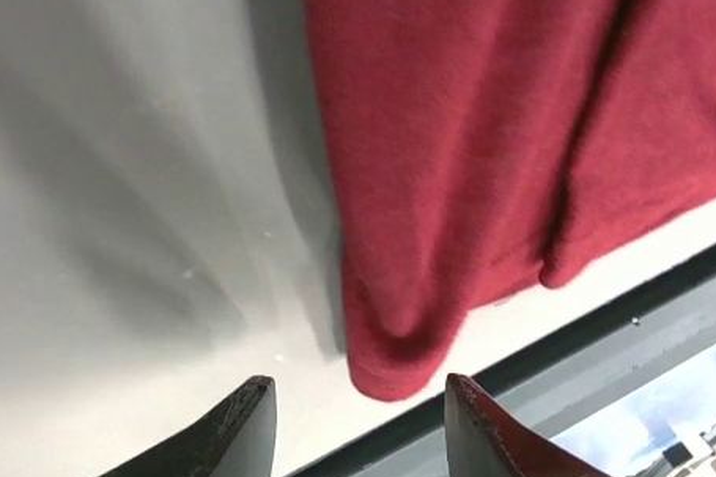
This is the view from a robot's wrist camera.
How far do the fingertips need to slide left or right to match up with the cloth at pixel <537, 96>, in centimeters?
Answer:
right: 3 centimeters
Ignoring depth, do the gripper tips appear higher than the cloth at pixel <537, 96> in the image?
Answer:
no
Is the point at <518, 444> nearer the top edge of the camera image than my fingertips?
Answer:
no
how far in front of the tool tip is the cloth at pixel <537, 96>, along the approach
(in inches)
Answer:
approx. 1 inch
